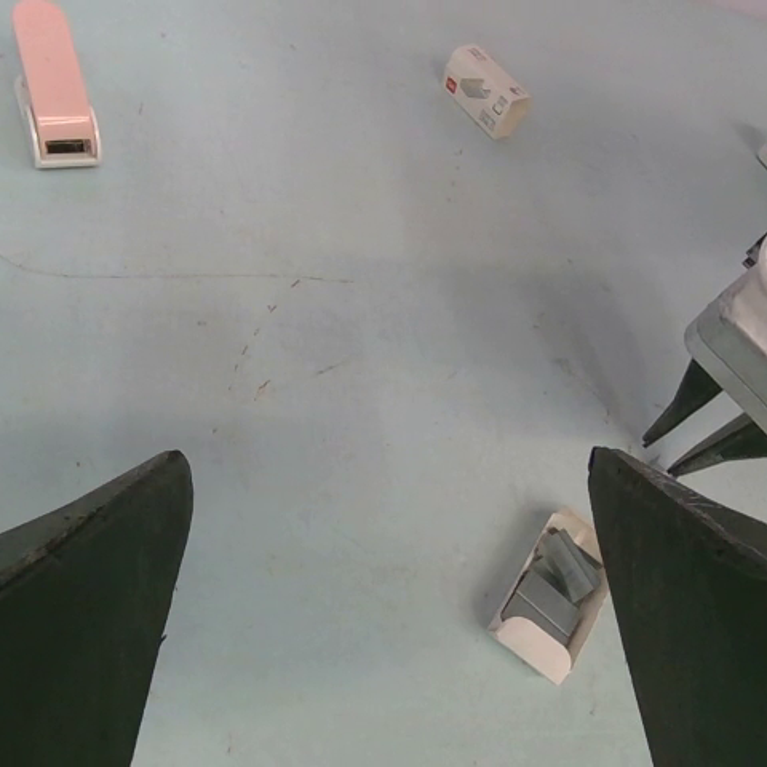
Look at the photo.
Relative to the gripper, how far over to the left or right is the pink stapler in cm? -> 14.3 to the left
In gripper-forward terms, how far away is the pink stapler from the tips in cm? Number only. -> 19.7
